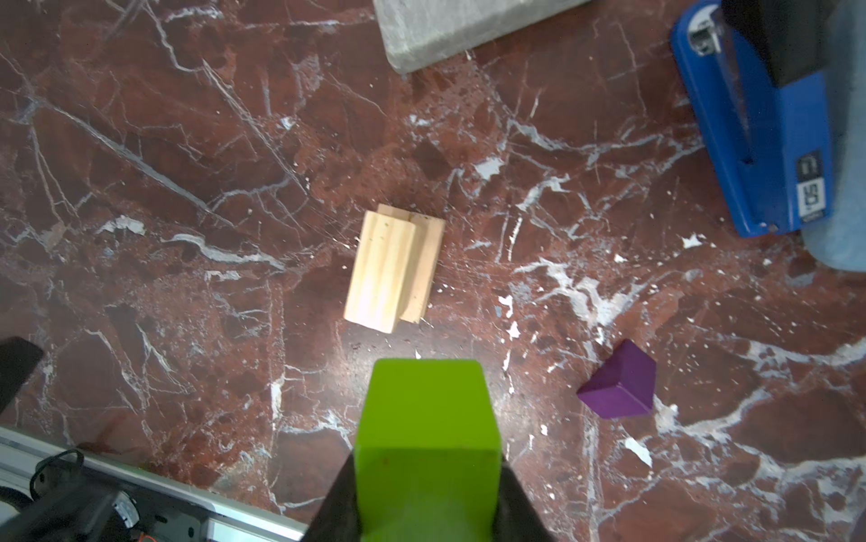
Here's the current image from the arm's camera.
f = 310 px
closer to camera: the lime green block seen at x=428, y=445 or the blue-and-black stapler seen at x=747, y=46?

lime green block

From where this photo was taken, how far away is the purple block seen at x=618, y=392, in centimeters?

21.8

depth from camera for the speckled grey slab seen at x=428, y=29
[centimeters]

20.5

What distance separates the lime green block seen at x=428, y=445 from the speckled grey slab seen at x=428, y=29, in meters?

0.235

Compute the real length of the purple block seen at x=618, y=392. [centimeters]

5.8

